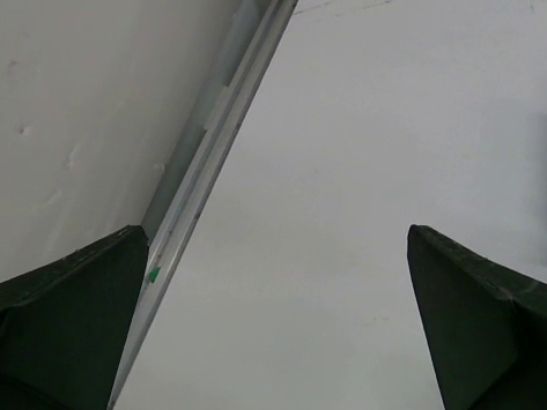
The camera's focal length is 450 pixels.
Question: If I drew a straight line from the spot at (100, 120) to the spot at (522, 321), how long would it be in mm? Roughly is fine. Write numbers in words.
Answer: Four hundred twenty-six millimetres.

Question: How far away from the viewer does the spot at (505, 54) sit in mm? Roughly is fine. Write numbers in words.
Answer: Five hundred five millimetres.

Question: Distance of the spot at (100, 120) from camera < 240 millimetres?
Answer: Nope.

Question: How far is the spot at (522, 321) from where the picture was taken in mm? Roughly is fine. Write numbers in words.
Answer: Seventy-six millimetres.

